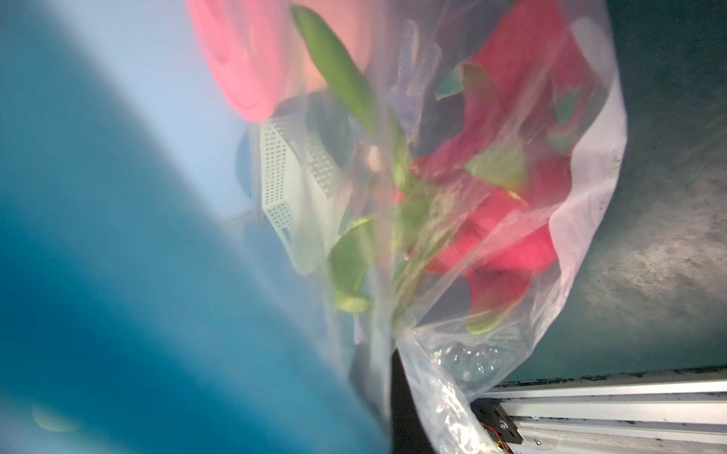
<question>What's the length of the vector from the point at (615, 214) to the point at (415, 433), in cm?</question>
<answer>28.3 cm</answer>
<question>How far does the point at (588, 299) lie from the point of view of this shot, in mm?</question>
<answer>275 mm</answer>
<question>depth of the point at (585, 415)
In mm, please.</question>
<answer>325 mm</answer>
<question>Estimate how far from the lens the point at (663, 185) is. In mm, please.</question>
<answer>205 mm</answer>
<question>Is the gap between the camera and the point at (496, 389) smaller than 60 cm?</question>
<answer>Yes</answer>
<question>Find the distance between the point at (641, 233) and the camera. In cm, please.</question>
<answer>22.6 cm</answer>
